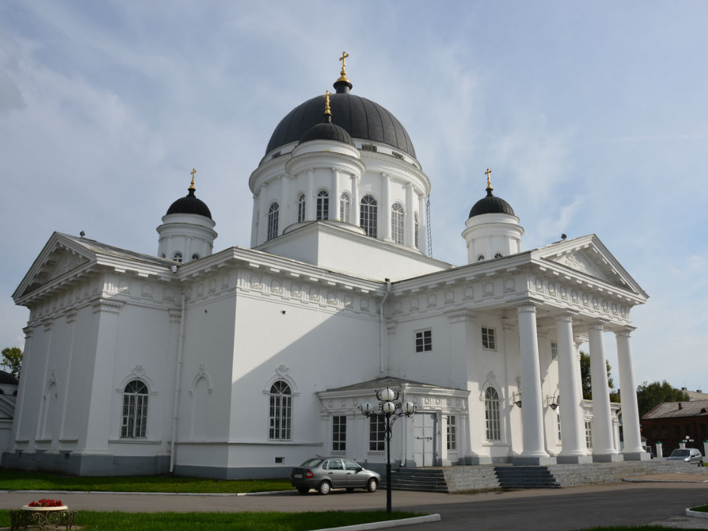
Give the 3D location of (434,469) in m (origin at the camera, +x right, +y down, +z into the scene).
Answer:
(2.58, 6.48, 20.20)

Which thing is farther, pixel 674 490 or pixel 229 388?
pixel 229 388

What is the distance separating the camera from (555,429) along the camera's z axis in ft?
87.7

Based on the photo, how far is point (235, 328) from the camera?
2175 centimetres

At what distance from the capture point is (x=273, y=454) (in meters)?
22.0

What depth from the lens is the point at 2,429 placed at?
1224 inches

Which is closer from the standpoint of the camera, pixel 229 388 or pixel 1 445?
pixel 229 388

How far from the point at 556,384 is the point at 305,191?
14.4 m

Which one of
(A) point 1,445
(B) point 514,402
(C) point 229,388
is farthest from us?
(A) point 1,445

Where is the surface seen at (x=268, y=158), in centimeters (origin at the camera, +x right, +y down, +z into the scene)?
(-451, -564, 3383)

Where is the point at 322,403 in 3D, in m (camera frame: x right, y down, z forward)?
(-1.18, 5.17, 23.92)

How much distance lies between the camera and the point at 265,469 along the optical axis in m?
21.6

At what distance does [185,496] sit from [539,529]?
975cm

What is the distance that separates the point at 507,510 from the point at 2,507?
1059 centimetres

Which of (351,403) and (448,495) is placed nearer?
(448,495)

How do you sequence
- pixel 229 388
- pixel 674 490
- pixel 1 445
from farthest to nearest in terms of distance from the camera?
pixel 1 445
pixel 229 388
pixel 674 490

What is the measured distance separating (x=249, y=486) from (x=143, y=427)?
590cm

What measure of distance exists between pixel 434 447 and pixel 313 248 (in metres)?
9.37

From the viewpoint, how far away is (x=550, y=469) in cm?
2030

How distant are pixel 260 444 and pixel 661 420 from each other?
174 ft

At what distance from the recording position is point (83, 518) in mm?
11179

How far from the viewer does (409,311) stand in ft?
86.1

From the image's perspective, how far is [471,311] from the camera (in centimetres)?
2404
